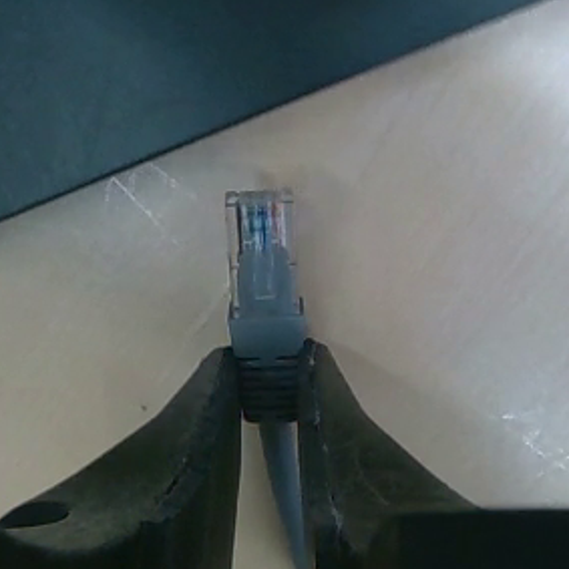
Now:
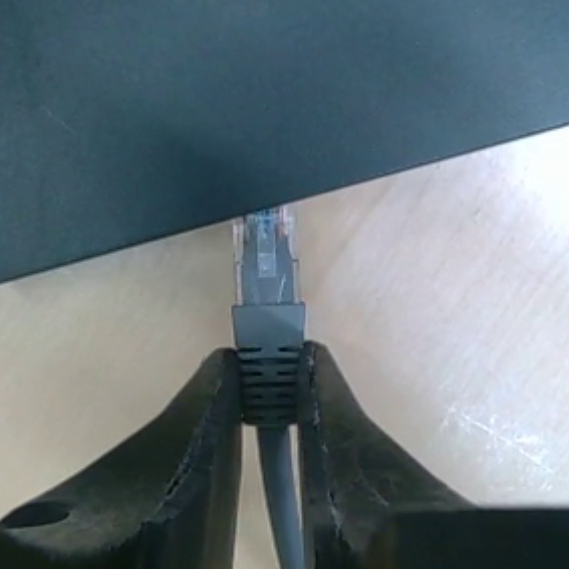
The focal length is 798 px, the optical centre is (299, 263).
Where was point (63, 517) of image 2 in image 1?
on the gripper
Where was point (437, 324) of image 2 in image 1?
[410, 278]
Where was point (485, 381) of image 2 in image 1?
[466, 345]
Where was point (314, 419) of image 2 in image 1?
on the gripper
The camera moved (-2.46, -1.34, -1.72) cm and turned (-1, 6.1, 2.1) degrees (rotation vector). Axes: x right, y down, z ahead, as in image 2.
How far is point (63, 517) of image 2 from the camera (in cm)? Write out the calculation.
Same point in image 1: it moves with the camera, so can't triangulate
Depth by eye ≈ 7.2 cm
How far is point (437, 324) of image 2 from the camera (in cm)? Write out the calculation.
Same point in image 1: (410, 278)
Lens distortion: small
Without the rotation = (410, 278) rotated by (1, -6.1, -2.1) degrees = (325, 261)
Shift in x = 325 - 437 = -112 px
Pixels from centre = 325 - 299 = 26 px
Depth = (focal length × move right - pixels from centre × move ahead) / shift = (798 × (-2.46) - 26 × (-1.72)) / (-112) = (-1963.08 - (-44.72)) / (-112) = -1918.36 / (-112) = 17.1 cm
